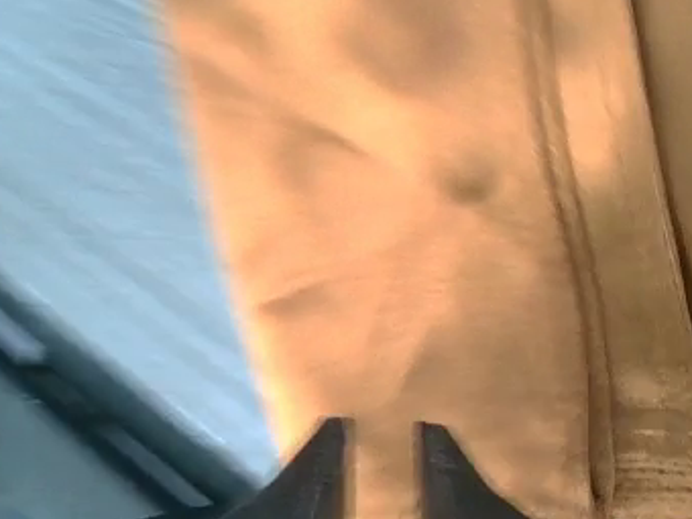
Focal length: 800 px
farthest of the spot at column 424, row 58 and the spot at column 206, row 393 ... the spot at column 206, row 393
farthest of the spot at column 648, row 381 and the spot at column 1, row 481 ... the spot at column 1, row 481
farthest of the spot at column 143, row 72 and the spot at column 391, row 165 ... the spot at column 143, row 72
camera range to the spot at column 509, row 416 ... 0.15 m
